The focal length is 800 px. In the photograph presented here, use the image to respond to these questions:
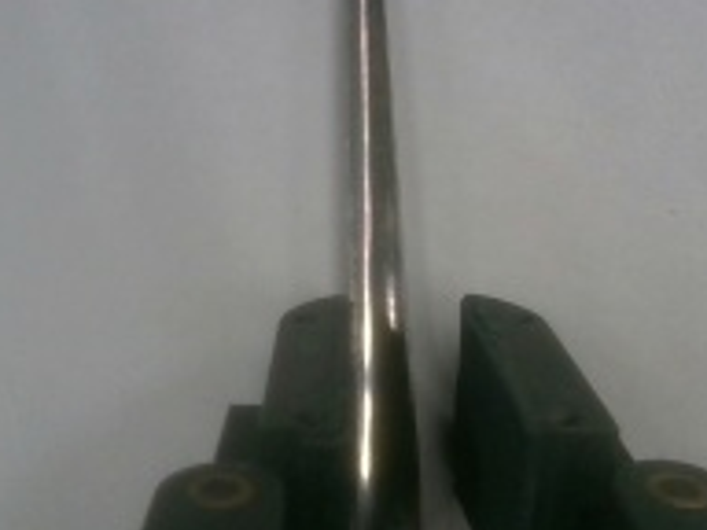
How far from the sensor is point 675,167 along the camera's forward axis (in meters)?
0.118

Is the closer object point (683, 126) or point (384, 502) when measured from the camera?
point (384, 502)

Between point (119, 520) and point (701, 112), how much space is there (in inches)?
4.03

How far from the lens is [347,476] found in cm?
7.3

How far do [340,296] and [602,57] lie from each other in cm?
5.3

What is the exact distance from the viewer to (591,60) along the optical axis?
0.122m

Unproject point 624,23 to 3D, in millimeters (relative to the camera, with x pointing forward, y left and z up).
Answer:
(123, -41, 36)

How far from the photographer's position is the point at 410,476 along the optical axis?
0.299 feet

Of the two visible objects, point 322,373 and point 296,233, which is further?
point 296,233

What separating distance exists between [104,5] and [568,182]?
77 millimetres

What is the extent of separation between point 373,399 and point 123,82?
0.066 meters

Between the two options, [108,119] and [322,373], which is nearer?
[322,373]

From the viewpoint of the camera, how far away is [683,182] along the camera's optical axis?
4.62 inches

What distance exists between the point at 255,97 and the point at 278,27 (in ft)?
0.039

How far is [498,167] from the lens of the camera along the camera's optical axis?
0.119 m

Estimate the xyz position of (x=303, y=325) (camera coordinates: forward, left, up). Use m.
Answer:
(0.091, 0.006, -0.007)

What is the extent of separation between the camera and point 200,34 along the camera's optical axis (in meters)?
0.125

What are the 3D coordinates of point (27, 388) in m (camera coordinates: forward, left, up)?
(0.113, 0.047, -0.018)

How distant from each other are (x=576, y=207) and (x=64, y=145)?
7.7 cm

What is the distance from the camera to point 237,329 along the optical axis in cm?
11.4

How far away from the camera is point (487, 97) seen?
4.78 inches
